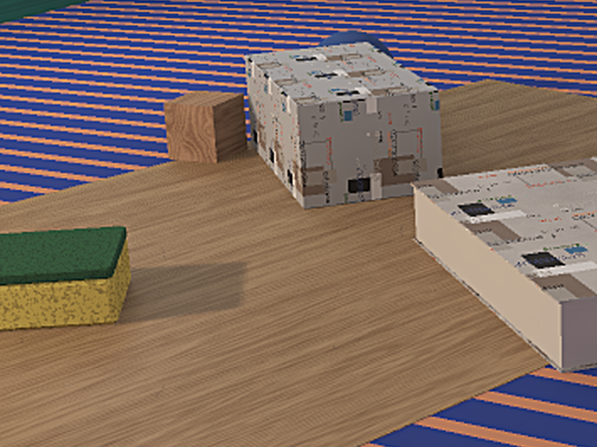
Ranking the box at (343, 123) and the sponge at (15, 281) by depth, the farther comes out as the box.
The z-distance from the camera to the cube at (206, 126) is 1078 mm.
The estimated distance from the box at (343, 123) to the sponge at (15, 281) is 248 mm.
